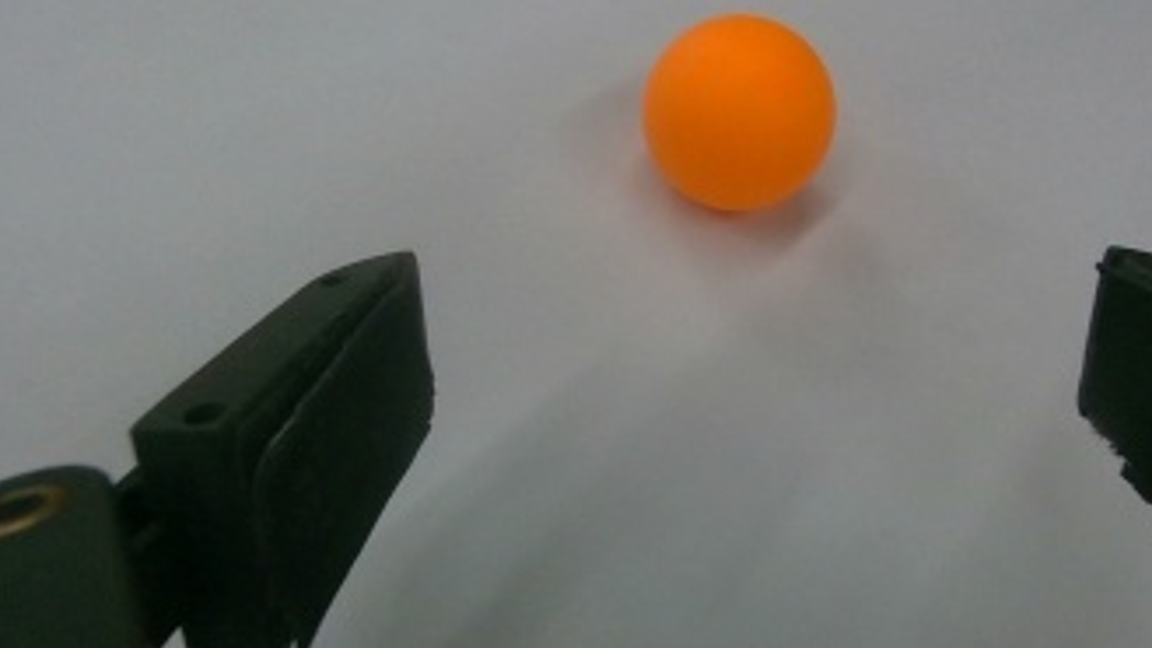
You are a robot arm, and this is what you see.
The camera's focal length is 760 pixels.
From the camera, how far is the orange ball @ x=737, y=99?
14.2 centimetres

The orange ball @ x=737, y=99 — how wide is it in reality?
3.7 centimetres

